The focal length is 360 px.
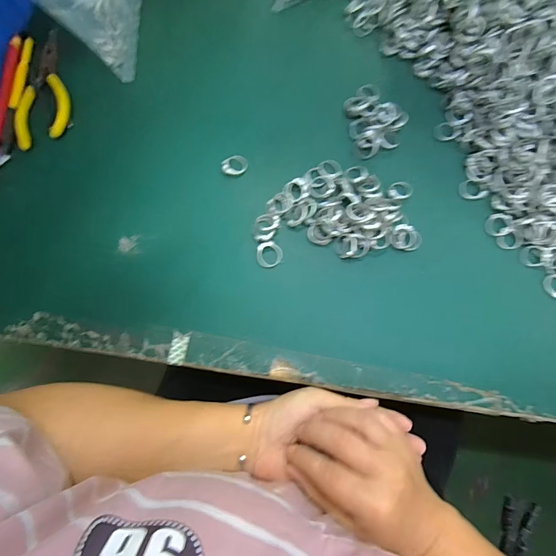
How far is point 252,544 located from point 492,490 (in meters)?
0.988

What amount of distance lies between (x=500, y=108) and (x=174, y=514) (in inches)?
16.05

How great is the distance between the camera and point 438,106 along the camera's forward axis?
365 millimetres

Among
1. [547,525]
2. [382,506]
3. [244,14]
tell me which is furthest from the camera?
[547,525]

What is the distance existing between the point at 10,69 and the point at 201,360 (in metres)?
0.341

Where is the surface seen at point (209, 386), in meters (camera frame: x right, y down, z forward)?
(-0.100, 0.159, 0.519)

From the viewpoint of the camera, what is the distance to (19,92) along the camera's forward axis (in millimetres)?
359

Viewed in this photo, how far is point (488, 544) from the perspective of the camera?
0.263m

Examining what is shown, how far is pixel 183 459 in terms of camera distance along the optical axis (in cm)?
27.2

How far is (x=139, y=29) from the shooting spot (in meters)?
0.387

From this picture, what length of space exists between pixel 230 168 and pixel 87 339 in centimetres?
20.1

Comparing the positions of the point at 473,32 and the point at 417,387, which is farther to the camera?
the point at 473,32

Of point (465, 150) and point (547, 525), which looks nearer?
point (465, 150)

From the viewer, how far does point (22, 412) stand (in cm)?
24.1

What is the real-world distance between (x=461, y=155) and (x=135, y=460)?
0.391 metres

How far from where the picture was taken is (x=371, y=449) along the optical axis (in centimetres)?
24.9

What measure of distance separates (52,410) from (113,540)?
0.127 m

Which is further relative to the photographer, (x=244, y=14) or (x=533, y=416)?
(x=244, y=14)

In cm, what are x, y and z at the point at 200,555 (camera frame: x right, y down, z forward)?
(-3.7, 13.3, 16.7)

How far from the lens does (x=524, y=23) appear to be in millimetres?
319

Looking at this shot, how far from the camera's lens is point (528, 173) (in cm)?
32.1

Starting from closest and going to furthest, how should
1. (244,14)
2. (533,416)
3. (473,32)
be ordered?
(533,416) → (473,32) → (244,14)

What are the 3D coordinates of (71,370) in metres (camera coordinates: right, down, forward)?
(-0.464, 0.209, 0.805)
